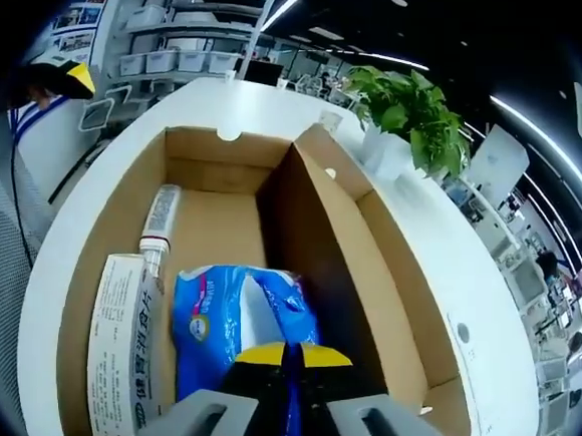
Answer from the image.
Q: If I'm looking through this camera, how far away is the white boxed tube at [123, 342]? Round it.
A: 3 inches
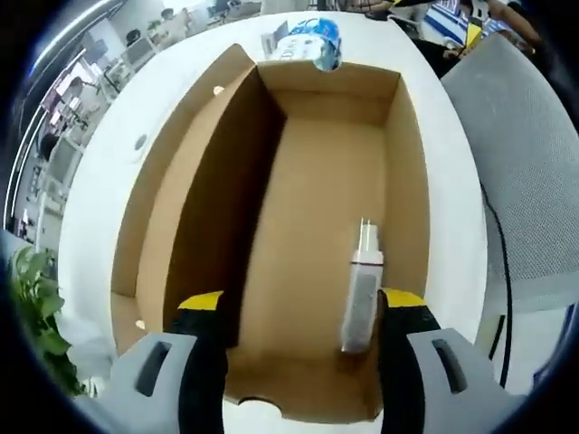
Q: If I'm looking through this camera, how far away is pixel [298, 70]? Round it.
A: 6 inches
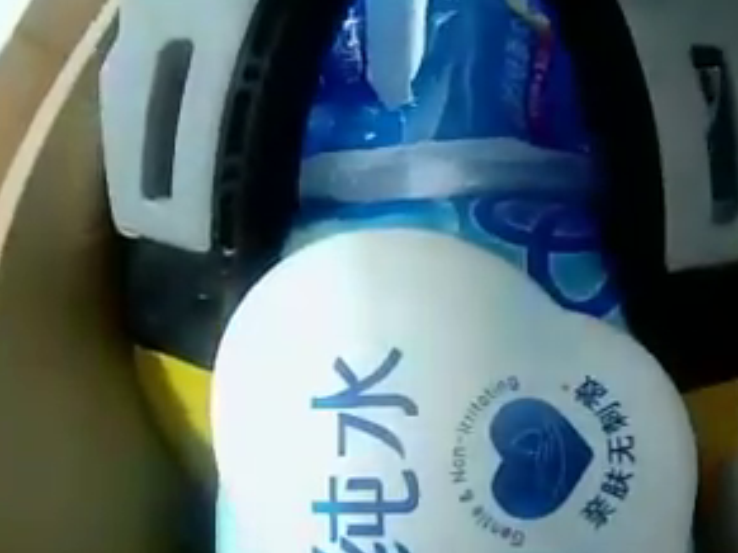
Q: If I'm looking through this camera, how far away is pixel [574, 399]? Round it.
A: 3 inches
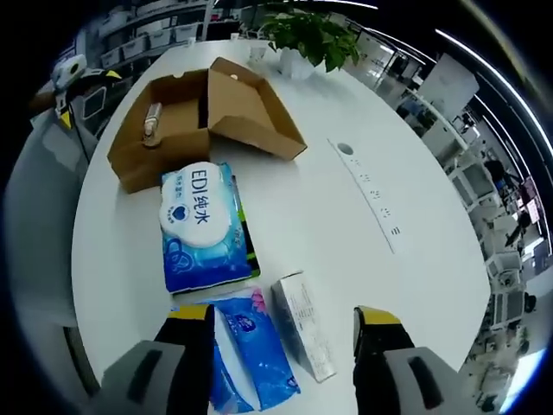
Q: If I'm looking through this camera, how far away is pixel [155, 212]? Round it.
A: 9 inches
